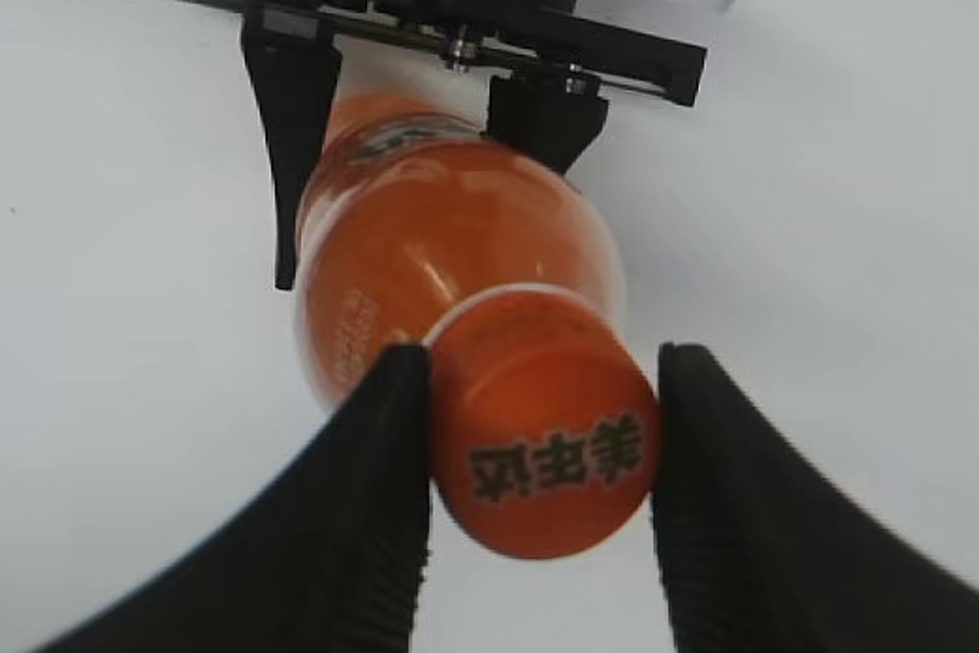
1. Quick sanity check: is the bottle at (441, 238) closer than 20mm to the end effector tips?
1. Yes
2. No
2
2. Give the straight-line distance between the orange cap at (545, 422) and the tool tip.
1.4cm.
